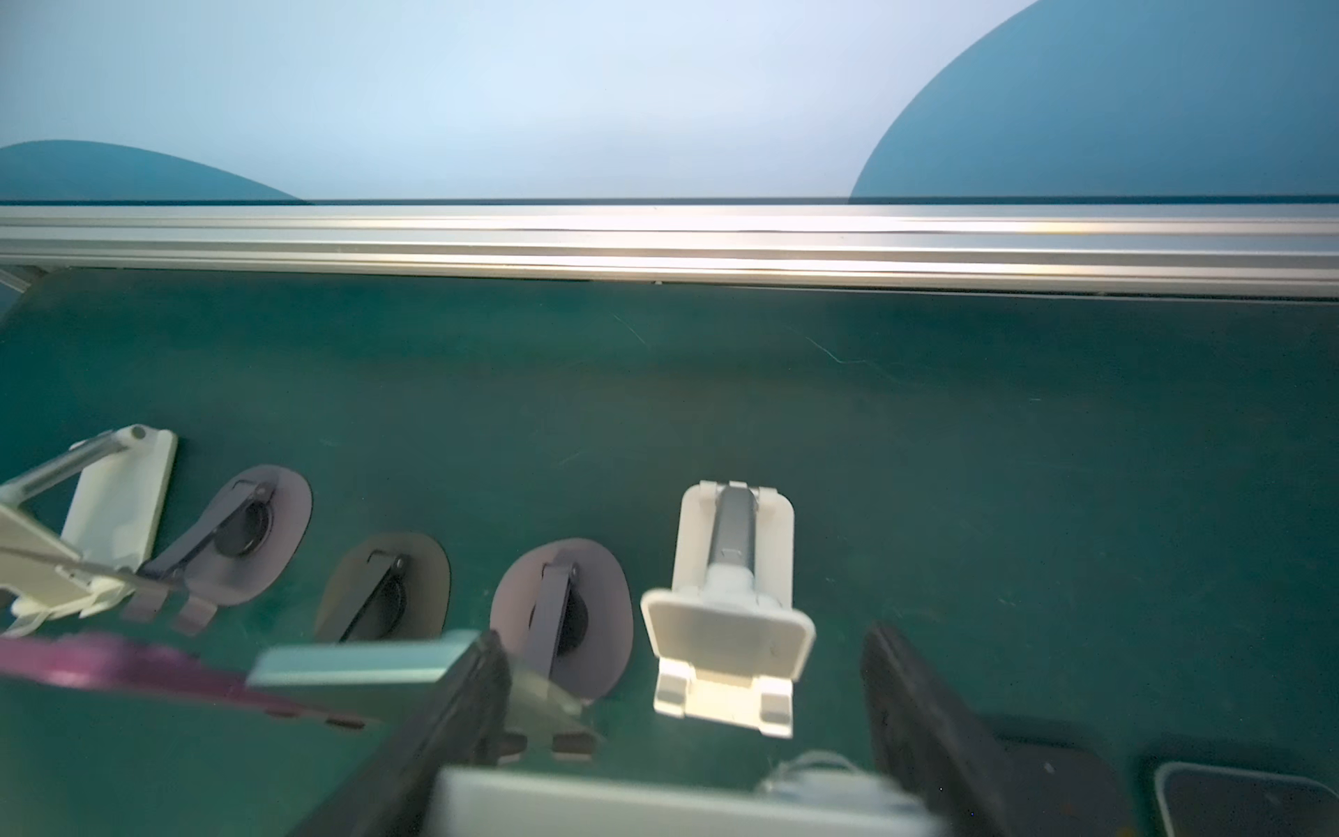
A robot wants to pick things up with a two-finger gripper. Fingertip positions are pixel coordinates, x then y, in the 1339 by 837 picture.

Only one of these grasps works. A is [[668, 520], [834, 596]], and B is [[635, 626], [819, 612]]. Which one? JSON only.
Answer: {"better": "B", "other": "slips"}

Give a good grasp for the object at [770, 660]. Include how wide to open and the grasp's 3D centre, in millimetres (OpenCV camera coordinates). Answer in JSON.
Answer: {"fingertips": [[635, 604], [822, 612]], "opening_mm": 79, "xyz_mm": [23, 89, 200]}

